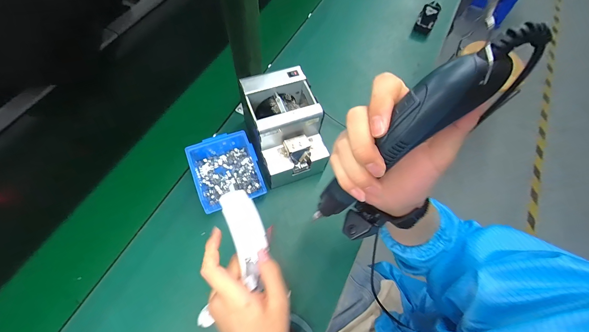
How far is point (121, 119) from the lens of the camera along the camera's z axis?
99.4cm

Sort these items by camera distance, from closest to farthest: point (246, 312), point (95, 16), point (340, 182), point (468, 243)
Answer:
point (340, 182)
point (246, 312)
point (468, 243)
point (95, 16)

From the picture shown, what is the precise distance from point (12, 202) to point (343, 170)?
1374mm

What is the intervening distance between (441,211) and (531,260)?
0.118 meters

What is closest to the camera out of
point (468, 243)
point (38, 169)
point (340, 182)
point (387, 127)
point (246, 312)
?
point (387, 127)

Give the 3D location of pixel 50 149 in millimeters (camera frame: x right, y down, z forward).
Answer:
(-1005, -68, 1054)

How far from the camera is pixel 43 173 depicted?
1.061m

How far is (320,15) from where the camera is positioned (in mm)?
891

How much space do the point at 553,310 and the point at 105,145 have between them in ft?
4.096

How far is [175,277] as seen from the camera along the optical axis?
46.8 cm

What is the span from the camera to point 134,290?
445 mm

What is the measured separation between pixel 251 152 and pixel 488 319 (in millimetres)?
426

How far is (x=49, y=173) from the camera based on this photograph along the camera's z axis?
107.5cm

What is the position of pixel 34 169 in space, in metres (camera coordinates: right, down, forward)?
(-1.047, 0.012, 1.032)

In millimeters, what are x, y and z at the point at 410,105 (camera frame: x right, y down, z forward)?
(83, -43, 183)

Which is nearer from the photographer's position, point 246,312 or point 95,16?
point 246,312

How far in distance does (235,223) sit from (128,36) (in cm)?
90.7

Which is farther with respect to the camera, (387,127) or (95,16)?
(95,16)

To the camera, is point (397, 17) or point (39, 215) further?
point (39, 215)

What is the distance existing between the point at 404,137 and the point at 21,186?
55.73 inches

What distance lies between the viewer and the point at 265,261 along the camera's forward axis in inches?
12.24

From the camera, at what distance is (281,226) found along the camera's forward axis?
544mm

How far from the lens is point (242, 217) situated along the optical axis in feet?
1.089
